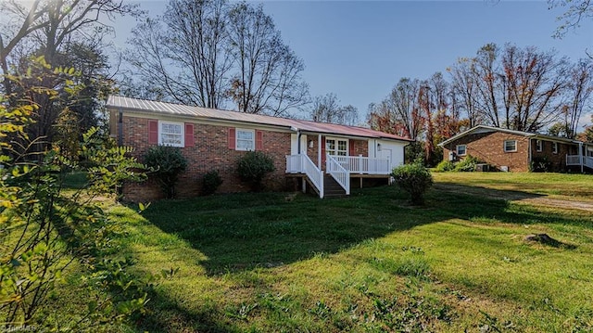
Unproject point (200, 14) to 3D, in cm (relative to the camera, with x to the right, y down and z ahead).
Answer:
(-794, -1257, 2473)

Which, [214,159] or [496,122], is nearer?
[214,159]

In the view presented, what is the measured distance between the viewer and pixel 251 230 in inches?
285

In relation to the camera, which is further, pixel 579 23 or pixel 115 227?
pixel 579 23

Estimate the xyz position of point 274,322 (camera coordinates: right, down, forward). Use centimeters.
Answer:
(-24, 168, 323)

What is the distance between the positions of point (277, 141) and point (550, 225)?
35.0 feet

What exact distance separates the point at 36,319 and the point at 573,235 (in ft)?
31.8

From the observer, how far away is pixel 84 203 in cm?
206

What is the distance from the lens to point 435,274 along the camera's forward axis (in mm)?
4539

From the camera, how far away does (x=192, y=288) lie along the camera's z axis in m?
4.01

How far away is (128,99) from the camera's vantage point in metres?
13.5

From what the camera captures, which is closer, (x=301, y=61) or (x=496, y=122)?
(x=301, y=61)

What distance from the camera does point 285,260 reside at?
5.25 m

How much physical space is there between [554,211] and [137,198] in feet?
47.0

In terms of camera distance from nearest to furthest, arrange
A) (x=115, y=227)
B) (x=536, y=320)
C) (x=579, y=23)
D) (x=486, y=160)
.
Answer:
(x=115, y=227) < (x=536, y=320) < (x=579, y=23) < (x=486, y=160)

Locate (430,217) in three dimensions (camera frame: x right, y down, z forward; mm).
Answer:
(4028, 1533, 8992)

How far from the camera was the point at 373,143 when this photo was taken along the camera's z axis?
1828 cm

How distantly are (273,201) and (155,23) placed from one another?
20.2 meters

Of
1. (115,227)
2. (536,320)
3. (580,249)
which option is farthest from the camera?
(580,249)

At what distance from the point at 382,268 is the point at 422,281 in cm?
64

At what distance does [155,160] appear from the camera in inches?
430

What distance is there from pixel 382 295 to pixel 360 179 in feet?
40.9

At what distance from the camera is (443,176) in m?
21.1
